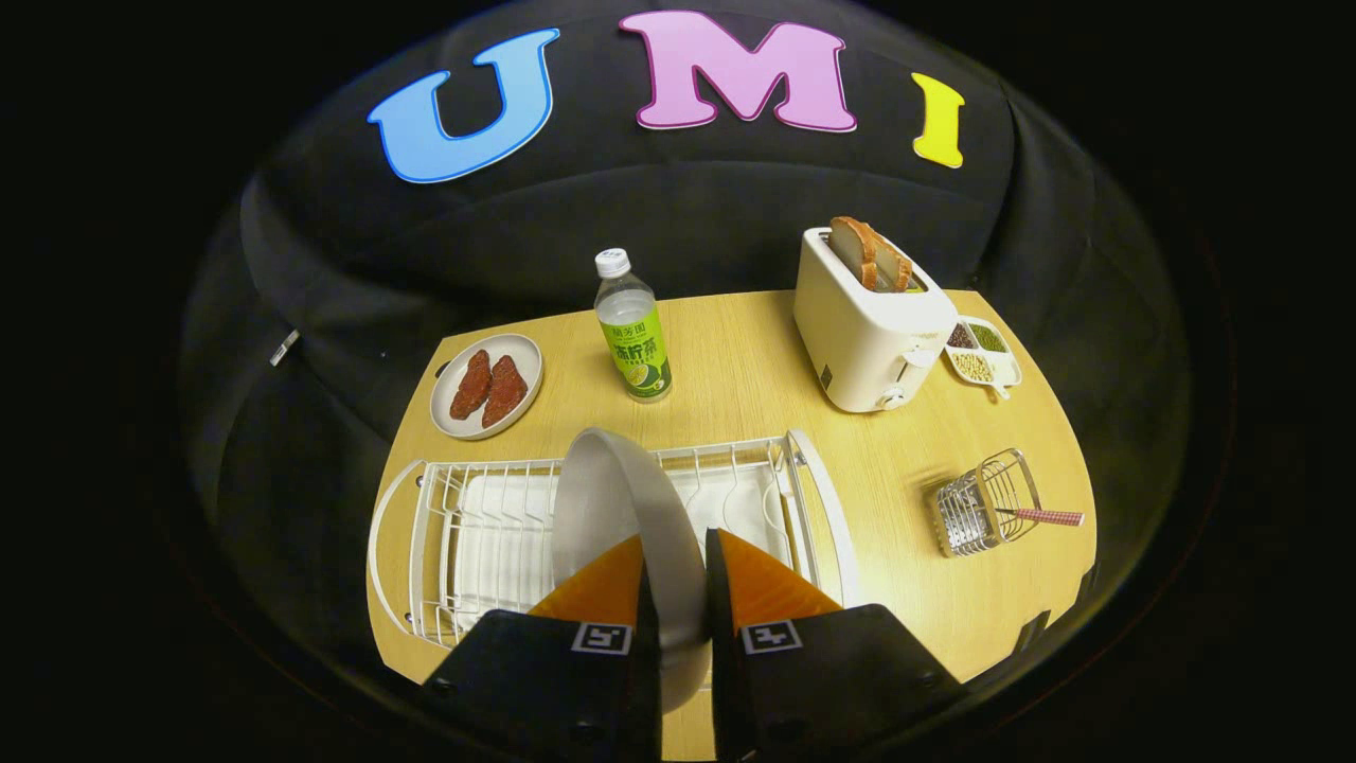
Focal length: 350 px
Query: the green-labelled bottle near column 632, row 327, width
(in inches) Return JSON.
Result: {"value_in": 2.3}
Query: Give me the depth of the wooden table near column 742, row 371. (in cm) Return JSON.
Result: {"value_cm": 45.7}
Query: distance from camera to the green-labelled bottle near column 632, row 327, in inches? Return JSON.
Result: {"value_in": 12.8}
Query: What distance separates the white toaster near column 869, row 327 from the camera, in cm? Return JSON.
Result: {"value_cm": 28.3}
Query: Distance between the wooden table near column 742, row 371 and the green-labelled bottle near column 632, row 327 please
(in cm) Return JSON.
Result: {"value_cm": 18.6}
